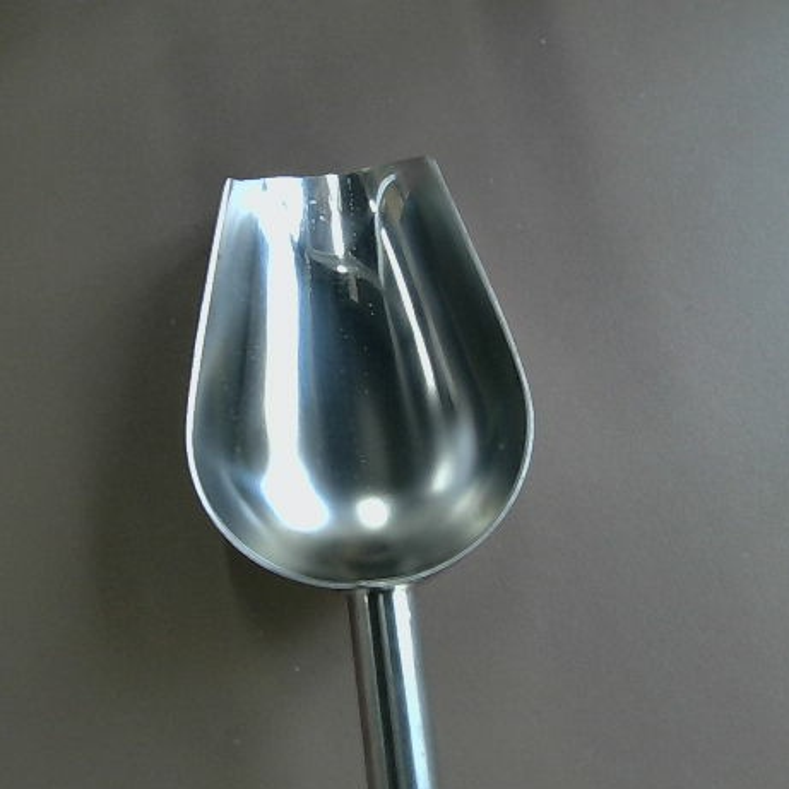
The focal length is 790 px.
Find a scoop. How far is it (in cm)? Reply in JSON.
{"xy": [360, 411], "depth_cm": 24.3}
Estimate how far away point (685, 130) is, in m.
0.281
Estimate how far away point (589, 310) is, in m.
0.269
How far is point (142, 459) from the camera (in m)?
0.261
